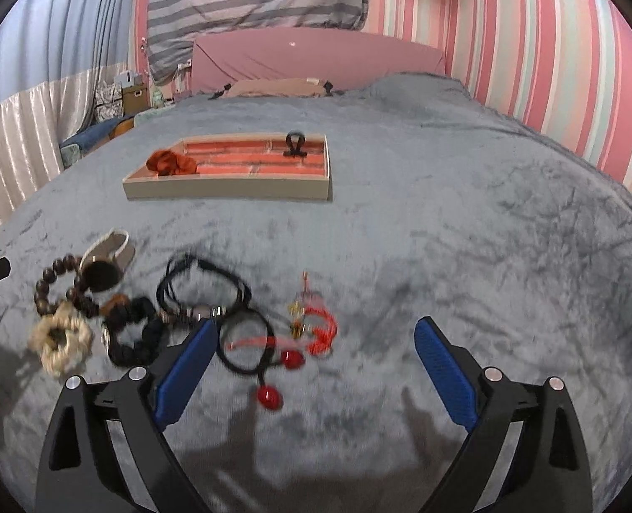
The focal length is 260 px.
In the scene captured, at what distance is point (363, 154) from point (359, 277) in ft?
1.230

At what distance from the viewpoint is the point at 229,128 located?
67.8 cm

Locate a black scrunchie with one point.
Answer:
(135, 333)

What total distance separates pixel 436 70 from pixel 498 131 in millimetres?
1547

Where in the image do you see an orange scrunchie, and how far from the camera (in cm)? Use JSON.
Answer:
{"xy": [171, 162], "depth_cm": 34.2}

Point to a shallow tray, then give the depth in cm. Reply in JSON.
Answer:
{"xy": [229, 190], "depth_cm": 32.9}

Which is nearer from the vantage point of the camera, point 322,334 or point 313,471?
point 313,471

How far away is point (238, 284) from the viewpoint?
0.185 meters

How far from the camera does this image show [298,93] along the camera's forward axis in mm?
1422

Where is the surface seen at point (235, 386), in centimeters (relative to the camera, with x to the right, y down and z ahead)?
(-5.4, 8.8, 15.2)

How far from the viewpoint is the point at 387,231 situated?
0.968 feet

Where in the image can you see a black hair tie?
[295,144]

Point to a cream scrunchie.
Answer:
[60,337]

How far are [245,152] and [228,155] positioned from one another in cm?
3.6

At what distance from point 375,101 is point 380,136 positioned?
2.750 feet

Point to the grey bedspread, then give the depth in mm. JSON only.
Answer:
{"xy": [459, 234], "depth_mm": 297}

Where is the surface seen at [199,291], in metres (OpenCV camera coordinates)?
(-0.102, 0.031, 0.210)

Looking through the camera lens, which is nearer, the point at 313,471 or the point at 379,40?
the point at 313,471

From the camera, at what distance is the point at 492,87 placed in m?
1.036

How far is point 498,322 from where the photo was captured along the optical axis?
200 mm

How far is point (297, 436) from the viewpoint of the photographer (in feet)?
0.427

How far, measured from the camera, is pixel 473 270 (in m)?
0.252

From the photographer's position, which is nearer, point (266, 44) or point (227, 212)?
point (227, 212)
